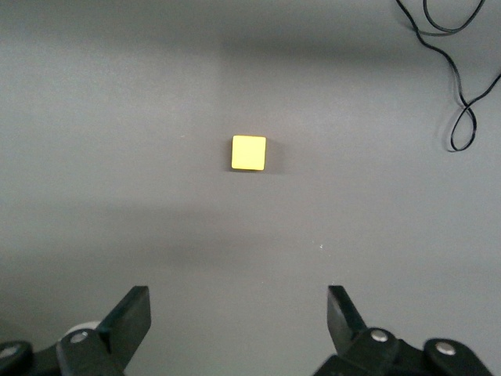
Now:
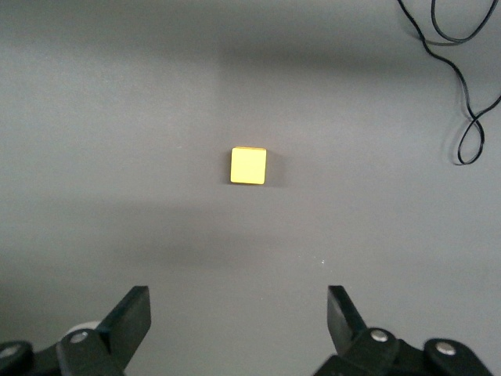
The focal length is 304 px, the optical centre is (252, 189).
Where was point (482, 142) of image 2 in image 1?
[474, 129]
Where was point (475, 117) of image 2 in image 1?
[467, 104]
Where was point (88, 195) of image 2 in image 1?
[96, 183]
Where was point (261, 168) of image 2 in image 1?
[260, 155]
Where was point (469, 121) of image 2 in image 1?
[461, 109]
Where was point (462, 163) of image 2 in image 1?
[455, 150]
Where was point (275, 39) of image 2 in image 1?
[274, 31]
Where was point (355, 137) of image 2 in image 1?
[351, 125]
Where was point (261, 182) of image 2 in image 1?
[261, 168]
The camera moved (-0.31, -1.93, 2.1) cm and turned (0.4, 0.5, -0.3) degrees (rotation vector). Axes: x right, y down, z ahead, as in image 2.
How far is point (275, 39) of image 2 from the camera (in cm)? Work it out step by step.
In image 1: (274, 31)
Lens distortion: small
With the camera's turn undone = (274, 31) rotated by (-0.4, -0.5, 0.3) degrees = (272, 34)
Disparity in y = 34 - 39 = -5 px, too small to triangulate
Estimated depth ≈ 46.7 cm
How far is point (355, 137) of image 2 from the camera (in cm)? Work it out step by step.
In image 1: (351, 125)
Lens distortion: small
With the camera's turn undone = (351, 125) rotated by (-0.4, -0.5, 0.3) degrees = (348, 128)
Disparity in y = 128 - 137 = -9 px, too small to triangulate
Estimated depth ≈ 48.9 cm
